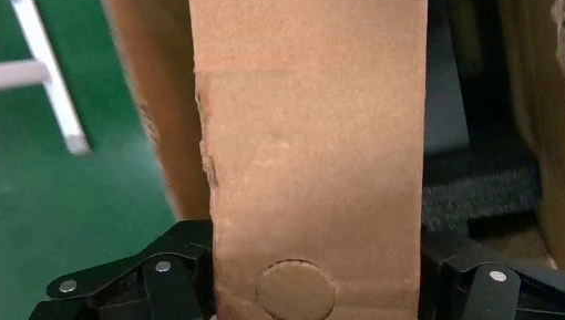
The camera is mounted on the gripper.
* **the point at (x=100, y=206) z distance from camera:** 5 ft.
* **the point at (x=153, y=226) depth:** 5 ft.
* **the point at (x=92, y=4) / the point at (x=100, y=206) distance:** 2 ft.
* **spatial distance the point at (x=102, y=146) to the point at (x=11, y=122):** 1 ft.
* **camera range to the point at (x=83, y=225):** 5 ft.
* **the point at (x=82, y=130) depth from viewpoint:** 5 ft.
